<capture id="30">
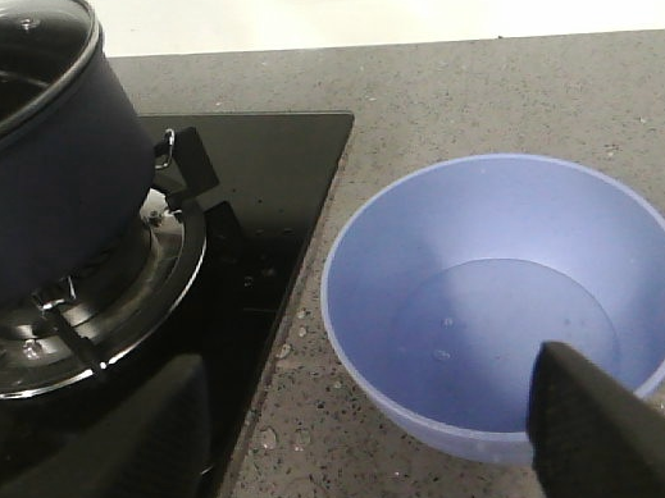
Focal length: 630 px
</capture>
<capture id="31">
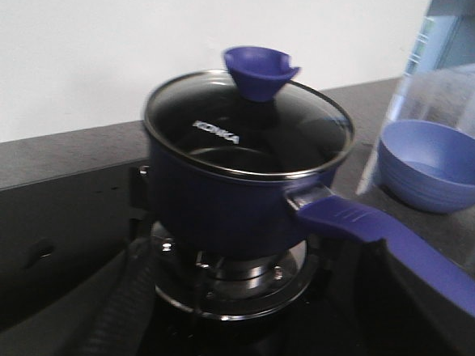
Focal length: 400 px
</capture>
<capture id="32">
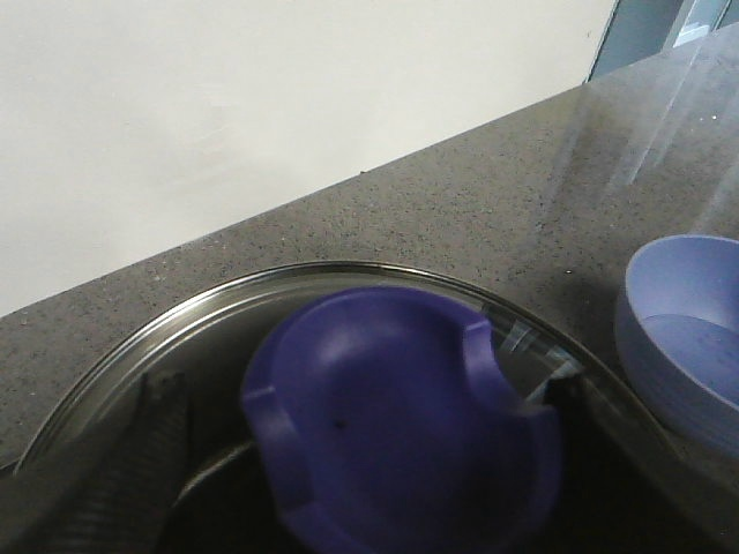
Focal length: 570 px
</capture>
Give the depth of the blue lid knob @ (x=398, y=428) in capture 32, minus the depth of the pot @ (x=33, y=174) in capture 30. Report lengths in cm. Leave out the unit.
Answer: -16
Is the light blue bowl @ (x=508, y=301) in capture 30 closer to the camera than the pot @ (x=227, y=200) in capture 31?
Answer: No.
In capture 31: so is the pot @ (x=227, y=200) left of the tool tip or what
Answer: Yes.
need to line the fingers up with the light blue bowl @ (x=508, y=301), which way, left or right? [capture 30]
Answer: right
